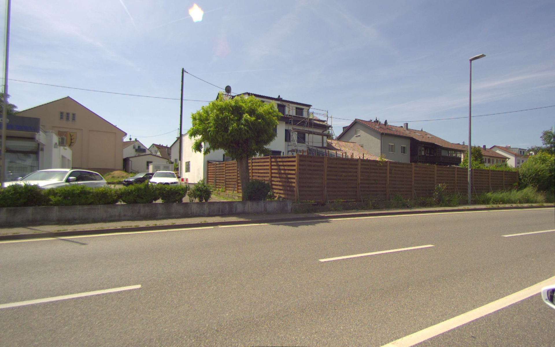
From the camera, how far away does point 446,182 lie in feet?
52.8

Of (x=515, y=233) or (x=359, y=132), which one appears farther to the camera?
(x=359, y=132)

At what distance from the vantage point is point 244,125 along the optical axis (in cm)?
947

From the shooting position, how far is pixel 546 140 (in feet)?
83.1

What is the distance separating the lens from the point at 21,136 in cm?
1714

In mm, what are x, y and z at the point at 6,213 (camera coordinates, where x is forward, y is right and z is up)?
(7218, -6922, -924)

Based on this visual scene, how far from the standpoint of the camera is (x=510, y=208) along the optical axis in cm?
1398

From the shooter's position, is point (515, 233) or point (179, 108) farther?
point (179, 108)

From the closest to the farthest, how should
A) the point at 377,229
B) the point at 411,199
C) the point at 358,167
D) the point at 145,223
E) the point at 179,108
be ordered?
1. the point at 145,223
2. the point at 377,229
3. the point at 358,167
4. the point at 411,199
5. the point at 179,108

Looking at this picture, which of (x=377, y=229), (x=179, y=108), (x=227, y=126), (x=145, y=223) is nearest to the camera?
(x=145, y=223)

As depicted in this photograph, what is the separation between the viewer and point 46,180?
30.7 feet

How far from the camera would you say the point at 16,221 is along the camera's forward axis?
732 cm

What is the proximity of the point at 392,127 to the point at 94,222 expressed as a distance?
42.9 meters

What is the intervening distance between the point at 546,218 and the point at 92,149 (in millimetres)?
54557

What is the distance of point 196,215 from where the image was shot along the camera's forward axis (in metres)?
9.03

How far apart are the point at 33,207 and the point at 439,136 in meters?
54.4

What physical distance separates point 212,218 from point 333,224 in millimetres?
3606

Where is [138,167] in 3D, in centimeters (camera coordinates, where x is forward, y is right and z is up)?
(5535, -2753, 150)

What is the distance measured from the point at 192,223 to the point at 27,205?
4205 millimetres

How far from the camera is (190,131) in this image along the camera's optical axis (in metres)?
10.1

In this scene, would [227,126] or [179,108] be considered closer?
[227,126]

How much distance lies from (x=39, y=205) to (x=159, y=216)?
297cm

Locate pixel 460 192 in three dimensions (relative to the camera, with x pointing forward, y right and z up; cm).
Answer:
(1645, 1045, -95)
